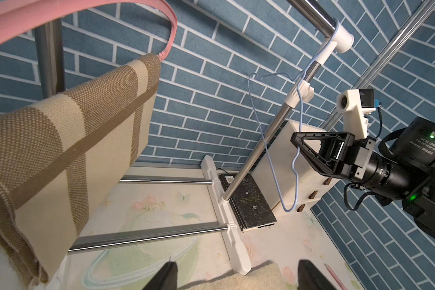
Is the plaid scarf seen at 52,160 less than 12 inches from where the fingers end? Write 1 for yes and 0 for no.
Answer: 1
